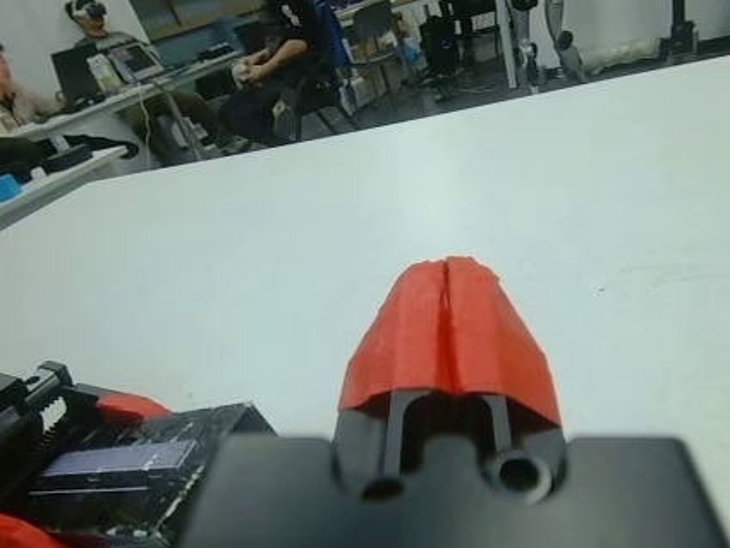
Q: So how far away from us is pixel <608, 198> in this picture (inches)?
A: 12.2 inches
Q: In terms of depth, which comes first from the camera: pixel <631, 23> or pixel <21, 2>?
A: pixel <631, 23>
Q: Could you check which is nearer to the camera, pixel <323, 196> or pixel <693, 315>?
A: pixel <693, 315>
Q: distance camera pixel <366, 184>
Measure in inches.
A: 18.6 inches
